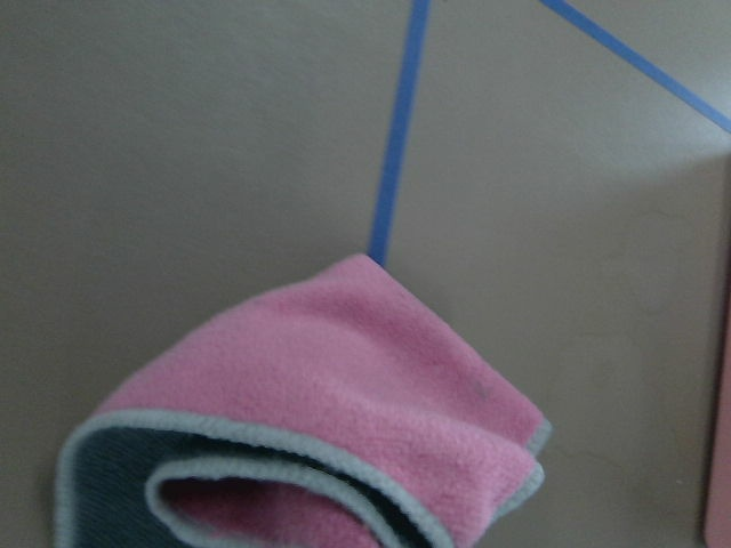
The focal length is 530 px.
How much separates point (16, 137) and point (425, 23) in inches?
7.33

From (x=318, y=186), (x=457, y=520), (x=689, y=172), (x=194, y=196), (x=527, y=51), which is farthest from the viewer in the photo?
(x=689, y=172)

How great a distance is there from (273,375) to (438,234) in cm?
12.9

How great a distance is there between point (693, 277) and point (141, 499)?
37.0cm

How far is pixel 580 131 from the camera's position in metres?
0.32

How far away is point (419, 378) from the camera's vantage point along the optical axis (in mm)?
209

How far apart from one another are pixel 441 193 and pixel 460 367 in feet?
0.30

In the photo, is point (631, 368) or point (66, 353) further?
point (631, 368)

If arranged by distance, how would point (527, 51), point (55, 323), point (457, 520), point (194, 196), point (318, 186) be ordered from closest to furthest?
point (457, 520) < point (55, 323) < point (194, 196) < point (318, 186) < point (527, 51)

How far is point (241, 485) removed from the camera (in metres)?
0.16

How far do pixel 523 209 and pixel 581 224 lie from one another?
1.90 inches

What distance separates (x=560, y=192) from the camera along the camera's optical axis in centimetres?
30.6

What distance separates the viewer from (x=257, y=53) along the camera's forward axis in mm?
218

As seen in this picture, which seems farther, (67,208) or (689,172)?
(689,172)

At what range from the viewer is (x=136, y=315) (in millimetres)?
191

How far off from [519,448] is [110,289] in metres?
0.15

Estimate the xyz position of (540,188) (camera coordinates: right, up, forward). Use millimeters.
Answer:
(98, 47, 298)

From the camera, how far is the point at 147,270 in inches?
7.64

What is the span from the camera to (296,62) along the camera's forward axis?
0.23 metres

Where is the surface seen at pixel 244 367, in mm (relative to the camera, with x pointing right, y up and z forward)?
(-37, -29, 162)

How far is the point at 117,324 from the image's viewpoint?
18.8cm

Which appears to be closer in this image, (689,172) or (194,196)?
(194,196)

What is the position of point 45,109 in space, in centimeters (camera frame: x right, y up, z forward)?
(-11.0, 5.6, 17.9)
